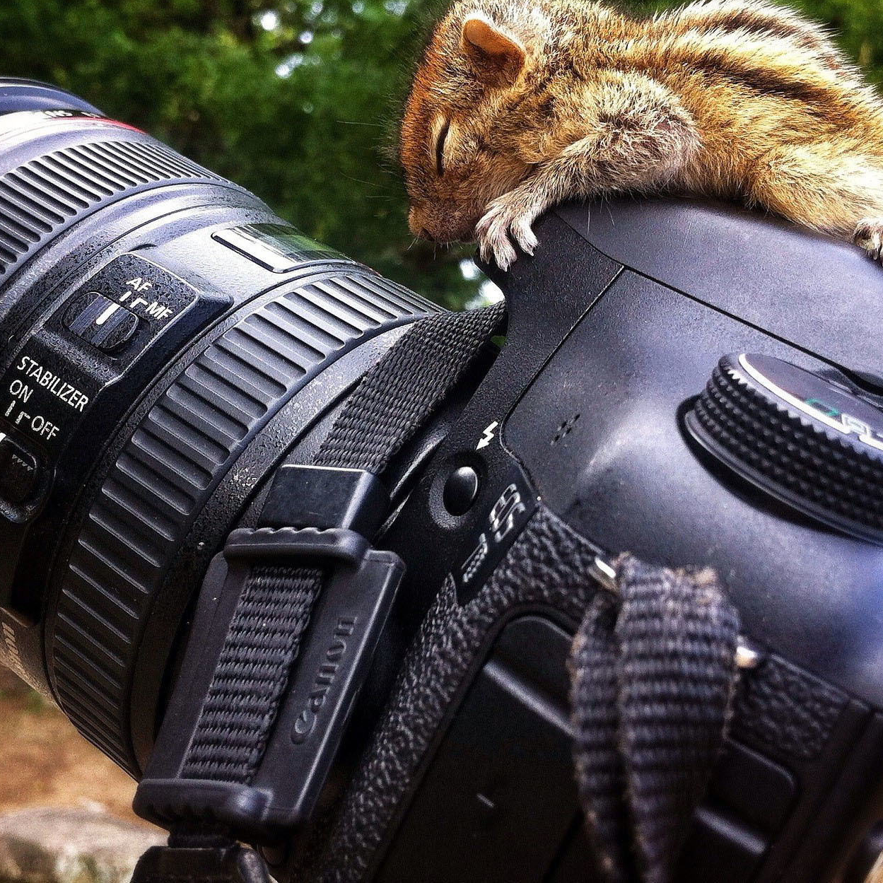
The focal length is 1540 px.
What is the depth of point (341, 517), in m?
0.203
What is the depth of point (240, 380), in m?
0.236
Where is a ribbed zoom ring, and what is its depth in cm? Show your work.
Pixel: (187, 481)
Edge pixels: (56, 698), (331, 277)
Size in pixels = sqrt((331 - 56)^2 + (698 - 277)^2) = 503 px
Actual size ≈ 7.7 cm
Depth = focal length * actual size / size in pixels = 1540 * 7.7 / 503 = 23.6 cm
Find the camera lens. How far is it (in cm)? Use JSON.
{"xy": [39, 375], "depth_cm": 24.5}
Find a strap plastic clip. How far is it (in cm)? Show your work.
Pixel: (314, 674)
Edge pixels: (216, 824), (352, 471)
Size in pixels = sqrt((352 - 216)^2 + (824 - 471)^2) = 378 px
Actual size ≈ 4.9 cm
Depth = focal length * actual size / size in pixels = 1540 * 4.9 / 378 = 20.0 cm
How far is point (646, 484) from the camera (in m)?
0.176
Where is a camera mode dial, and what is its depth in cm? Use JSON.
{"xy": [823, 449], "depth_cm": 17.1}
